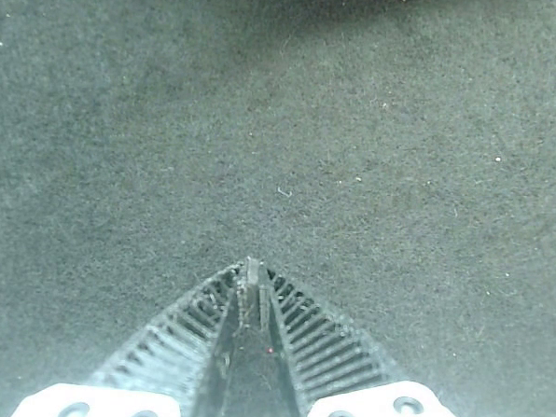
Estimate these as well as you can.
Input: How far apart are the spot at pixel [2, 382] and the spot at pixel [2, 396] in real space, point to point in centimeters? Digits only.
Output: 0.5
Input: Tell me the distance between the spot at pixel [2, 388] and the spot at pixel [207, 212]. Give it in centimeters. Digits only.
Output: 9.7
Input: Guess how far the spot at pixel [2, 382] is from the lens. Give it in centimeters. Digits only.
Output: 15.1
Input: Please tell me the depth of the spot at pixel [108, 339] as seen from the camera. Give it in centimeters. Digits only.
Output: 15.0
